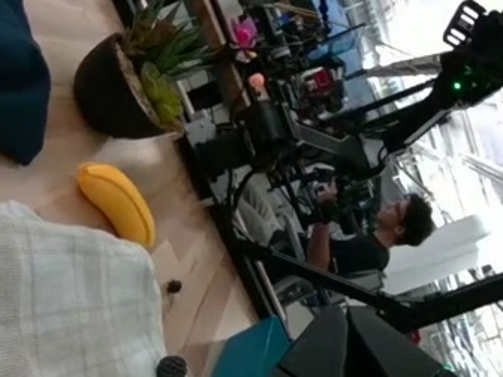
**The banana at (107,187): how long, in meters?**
0.089 meters

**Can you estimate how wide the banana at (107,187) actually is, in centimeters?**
3.5 centimeters

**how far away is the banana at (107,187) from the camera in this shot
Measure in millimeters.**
409 millimeters

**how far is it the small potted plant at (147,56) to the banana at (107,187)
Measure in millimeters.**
153 millimeters

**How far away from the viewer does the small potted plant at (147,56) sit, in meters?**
0.475 meters

